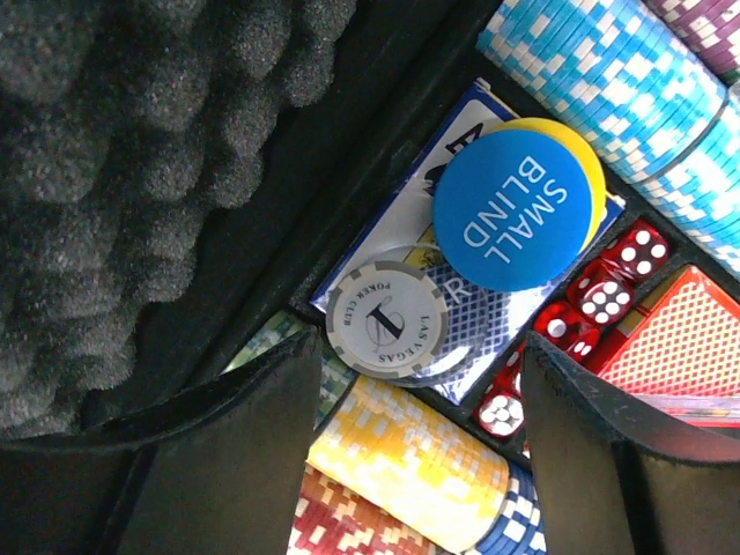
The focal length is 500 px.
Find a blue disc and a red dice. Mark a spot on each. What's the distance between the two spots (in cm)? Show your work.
Blue disc: pixel (512, 205), depth ~ 15.3 cm
Red dice: pixel (635, 254), depth ~ 17.2 cm
Offset in the image plane ~ 4.7 cm
Depth offset = 17.2 - 15.3 = 1.9 cm
Distance = sqrt(offset in the image plane**2 + depth offset**2) = sqrt(4.7**2 + 1.9**2) = 5.1 cm
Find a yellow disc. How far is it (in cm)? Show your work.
Position in the image: (390, 450)
Edges: (336, 414), (497, 515)
Span in pixels = sqrt((497 - 336)**2 + (515 - 414)**2) = 190 px
Real span ~ 6.7 cm
Depth = focal length * real span / span in pixels = 500 * 6.7 / 190 = 17.6 cm
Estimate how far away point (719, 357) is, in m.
0.18
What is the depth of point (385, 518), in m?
0.18
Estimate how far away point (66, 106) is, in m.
0.07
